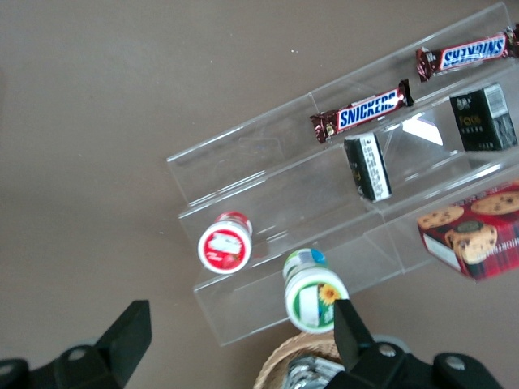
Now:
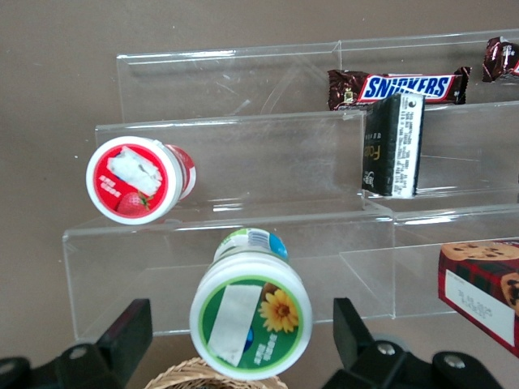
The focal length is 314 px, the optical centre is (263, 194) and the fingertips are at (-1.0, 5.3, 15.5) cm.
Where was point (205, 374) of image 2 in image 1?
[300, 345]
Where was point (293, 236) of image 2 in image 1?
[325, 243]
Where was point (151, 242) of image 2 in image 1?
[243, 277]
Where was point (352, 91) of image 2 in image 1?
[331, 125]
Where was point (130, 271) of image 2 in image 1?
[238, 297]
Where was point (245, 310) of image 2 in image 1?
[313, 299]
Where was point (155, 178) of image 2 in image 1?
[237, 243]
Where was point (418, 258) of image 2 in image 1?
[408, 228]
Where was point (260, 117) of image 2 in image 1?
[278, 172]
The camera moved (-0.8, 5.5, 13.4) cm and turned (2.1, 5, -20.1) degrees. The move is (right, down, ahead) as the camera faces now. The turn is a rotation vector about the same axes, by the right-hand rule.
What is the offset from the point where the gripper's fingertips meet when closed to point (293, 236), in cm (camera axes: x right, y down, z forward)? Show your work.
Match in image 1: (325, 243)
Lens distortion: small
Corrected for the turn = (325, 243) rotated by (-2.1, -5, 20.1) degrees = (275, 268)
Parallax in y = 268 - 236 = 32 px
Pixels from centre = 268 - 194 = 74 px
Depth = (focal length × move down - pixels from centre × move ahead) / parallax = (314 × 5.5 - 74 × 13.4) / 32 = (1727 - 991.6) / 32 = 735.4 / 32 = 23.0 cm
Right of the camera = (x - centre x) × depth / focal length = (293 - 263) × 23.0 / 314 = 2.2 cm
Down from the camera = (y - centre y) × depth / focal length = (236 - 194) × 23.0 / 314 = 3.1 cm
Offset = (right, down, depth) - fingertips = (2.2, 3.1, 23.0) - (-1.0, 5.3, 15.5) = (3.2, -2.2, 7.5) cm
Is that point where the fingertips would close? no
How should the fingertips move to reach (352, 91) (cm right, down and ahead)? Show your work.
Match in image 1: (331, 125)
Lens distortion: small
Corrected for the turn = (331, 125) rotated by (-2.1, -5, 20.1) degrees = (320, 160)
Parallax in y = 160 - 91 = 69 px
Pixels from centre = 160 - 194 = -34 px
Depth = (focal length × move down - pixels from centre × move ahead) / parallax = (314 × 5.5 - (-34) × 13.4) / 69 = (1727 - (-455.6)) / 69 = 2182.6 / 69 = 31.6 cm
Right of the camera ≈ 9.1 cm
Down from the camera ≈ -10.6 cm
Offset = (right, down, depth) - fingertips = (9.1, -10.6, 31.6) - (-1.0, 5.3, 15.5) = (10.1, -15.9, 16.1) cm
Is that point where the fingertips would close? no
